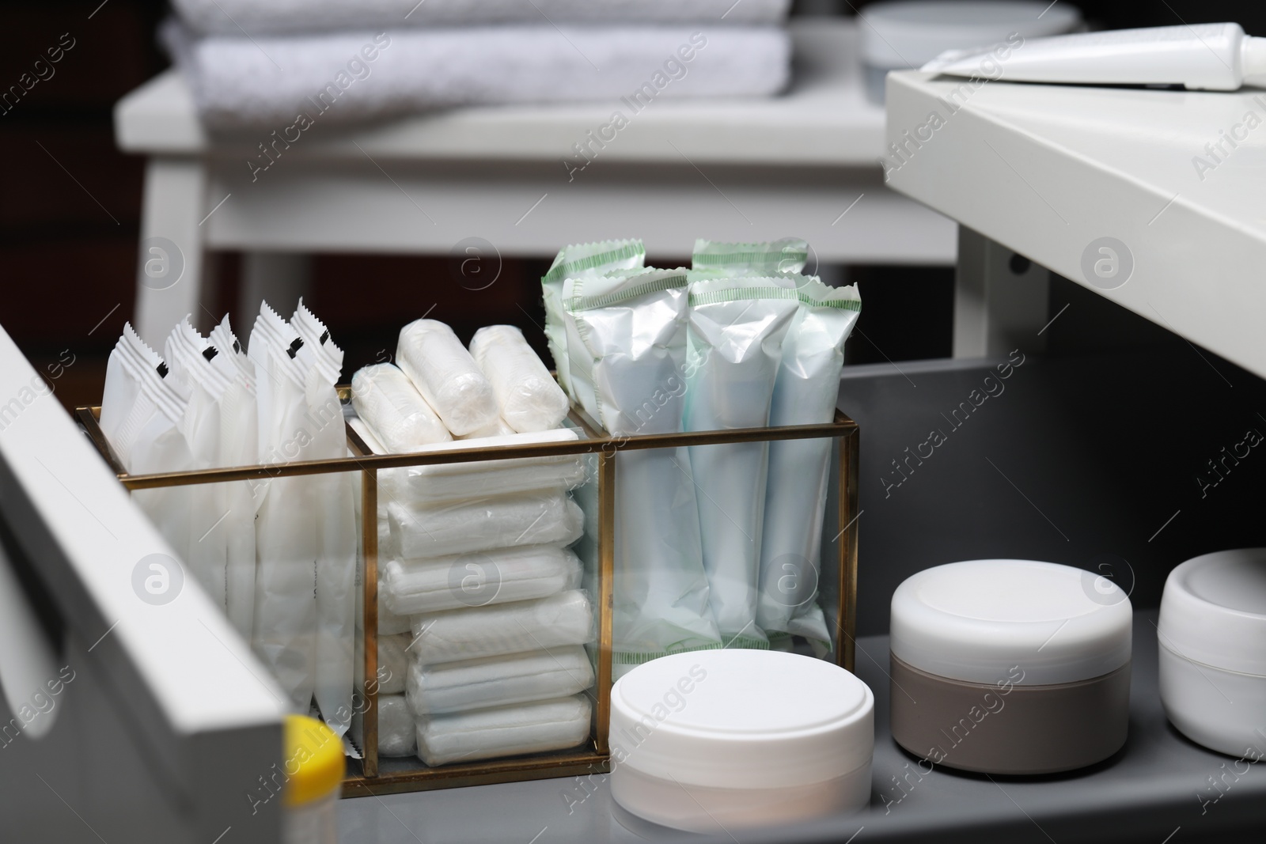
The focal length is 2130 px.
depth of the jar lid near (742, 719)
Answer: 559 millimetres
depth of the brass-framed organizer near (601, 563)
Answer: 608 millimetres
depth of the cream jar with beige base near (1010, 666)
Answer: 588 millimetres
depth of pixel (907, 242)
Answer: 1110 millimetres
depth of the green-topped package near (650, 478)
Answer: 614 millimetres
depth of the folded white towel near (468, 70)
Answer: 1070 millimetres
